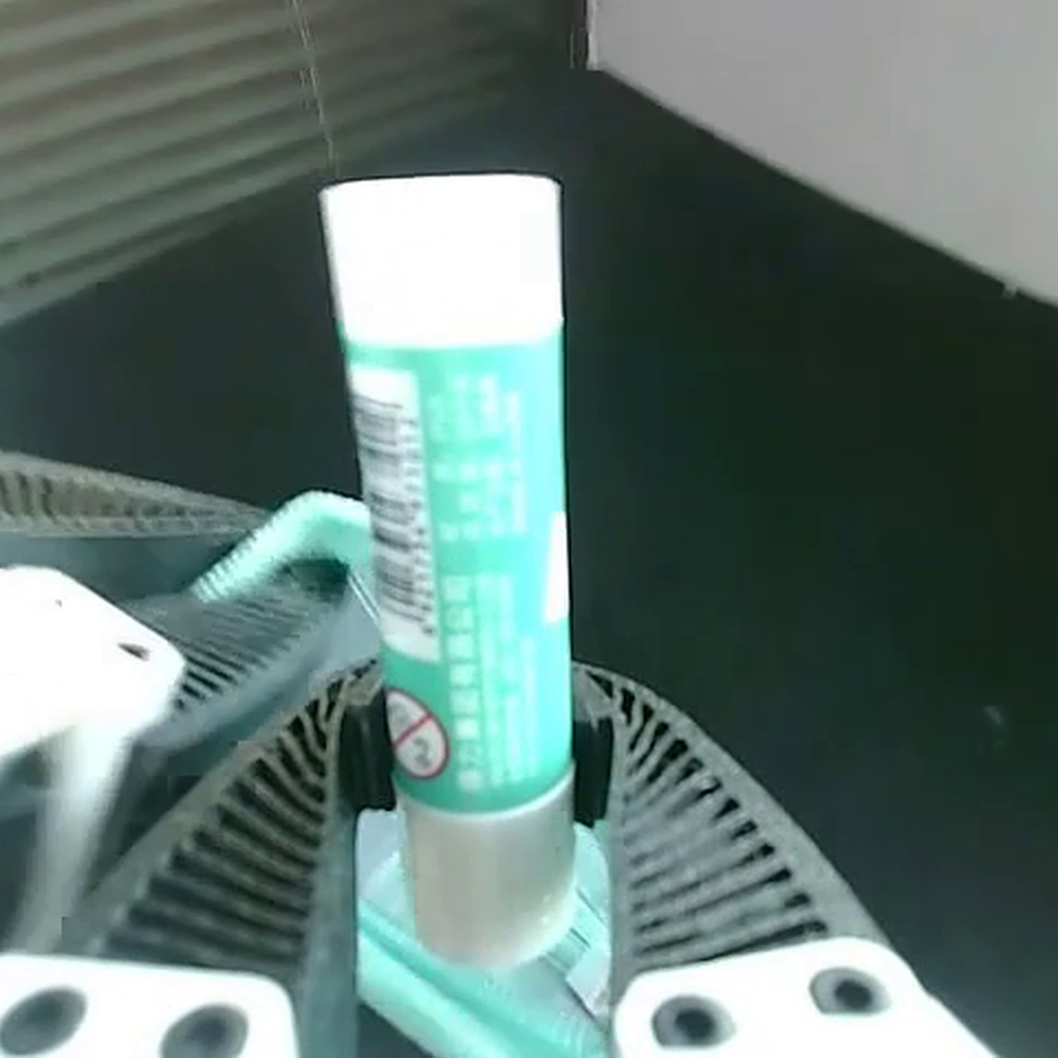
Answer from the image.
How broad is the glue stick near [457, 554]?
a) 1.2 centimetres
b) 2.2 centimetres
b
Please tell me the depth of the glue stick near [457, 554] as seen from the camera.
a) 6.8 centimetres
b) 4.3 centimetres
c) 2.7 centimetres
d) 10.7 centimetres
d
